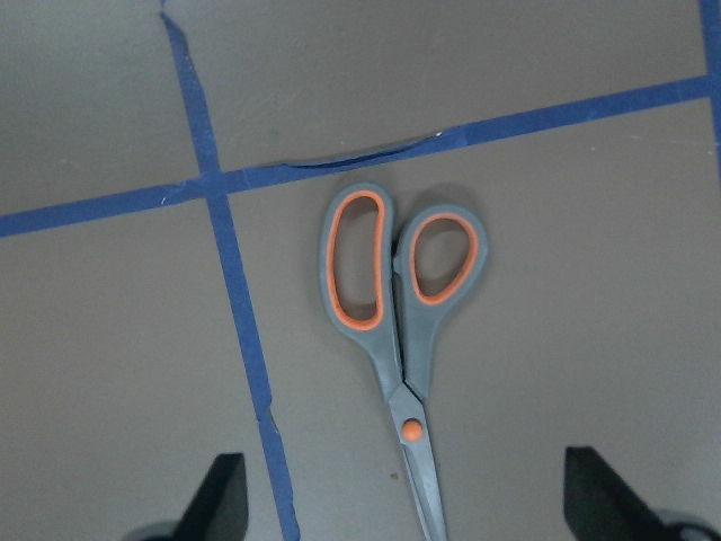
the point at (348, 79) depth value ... 23.8 centimetres.
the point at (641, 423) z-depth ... 26.0 centimetres.
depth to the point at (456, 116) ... 24.1 centimetres.
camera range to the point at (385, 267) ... 24.3 centimetres.
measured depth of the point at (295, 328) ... 25.3 centimetres.
